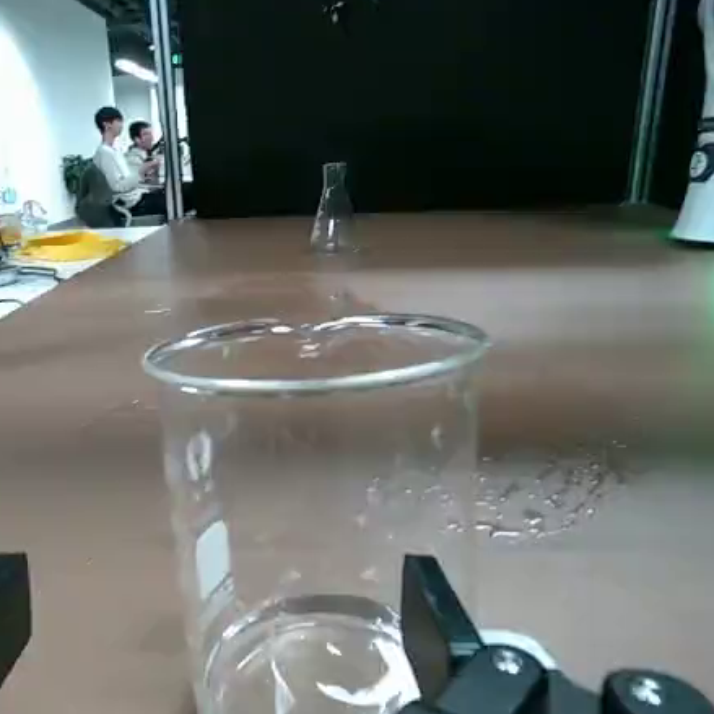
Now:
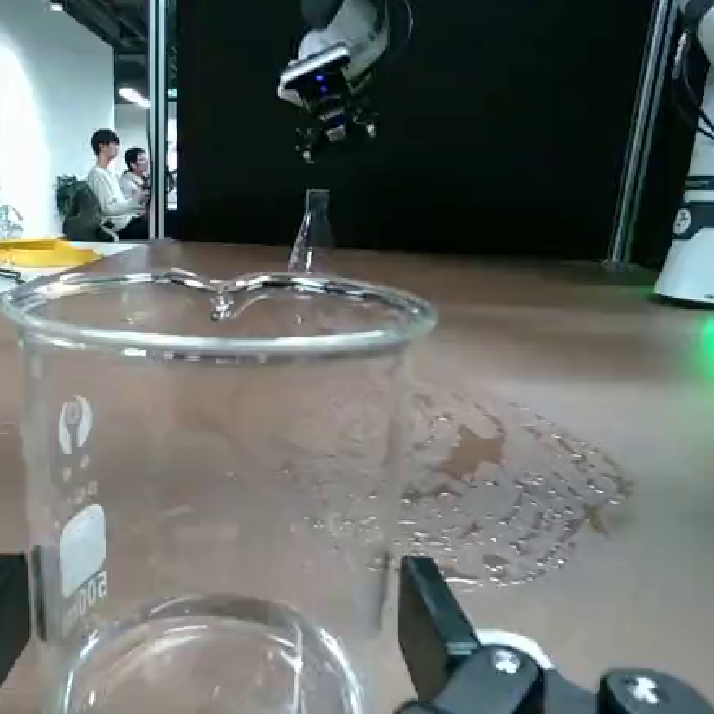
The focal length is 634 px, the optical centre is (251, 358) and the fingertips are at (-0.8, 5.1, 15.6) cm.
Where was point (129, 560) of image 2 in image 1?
[251, 567]
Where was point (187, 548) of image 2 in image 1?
[298, 555]
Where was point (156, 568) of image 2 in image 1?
[274, 573]
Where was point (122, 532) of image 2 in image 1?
[244, 544]
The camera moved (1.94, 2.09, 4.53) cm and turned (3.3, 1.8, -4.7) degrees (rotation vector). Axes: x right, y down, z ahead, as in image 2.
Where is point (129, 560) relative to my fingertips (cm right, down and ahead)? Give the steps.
In image 1: (251, 567)
Lens distortion: small
Without the rotation = (251, 567) rotated by (-3.3, -1.8, 4.7) degrees = (212, 607)
Parallax in x = 212 − 129 = 83 px
Pixels from centre = 212 − 251 = -39 px
Depth = (focal length × move right − pixels from centre × move ahead) ÷ parallax = (634 × 1.94 − (-39) × 4.53) ÷ 83 = (1229.96 − (-176.67)) ÷ 83 = 1406.63 ÷ 83 = 16.9 cm
Right of the camera = (x − centre x) × depth ÷ focal length = (129 − 251) × 16.9 ÷ 634 = -3.3 cm
Down from the camera = (y − centre y) × depth ÷ focal length = (560 − 358) × 16.9 ÷ 634 = 5.4 cm
From the fingertips = (right, down, depth) − fingertips = (-3.3, 5.4, 16.9) − (-0.8, 5.1, 15.6) = (-2.5, 0.3, 1.3) cm
If I closed now, would that point be between the fingertips? maybe
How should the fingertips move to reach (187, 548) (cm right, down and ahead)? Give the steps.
In image 1: (298, 555)
Lens distortion: small
Without the rotation = (298, 555) rotated by (-3.3, -1.8, 4.7) degrees = (261, 598)
Parallax in x = 261 − 187 = 74 px
Pixels from centre = 261 − 251 = 10 px
Depth = (focal length × move right − pixels from centre × move ahead) ÷ parallax = (634 × 1.94 − 10 × 4.53) ÷ 74 = (1229.96 − 45.3) ÷ 74 = 1184.66 ÷ 74 = 16.0 cm
Right of the camera = (x − centre x) × depth ÷ focal length = (187 − 251) × 16.0 ÷ 634 = -1.6 cm
Down from the camera = (y − centre y) × depth ÷ focal length = (548 − 358) × 16.0 ÷ 634 = 4.8 cm
From the fingertips = (right, down, depth) − fingertips = (-1.6, 4.8, 16.0) − (-0.8, 5.1, 15.6) = (-0.8, -0.3, 0.4) cm
If I closed now, would that point be between the fingertips? yes
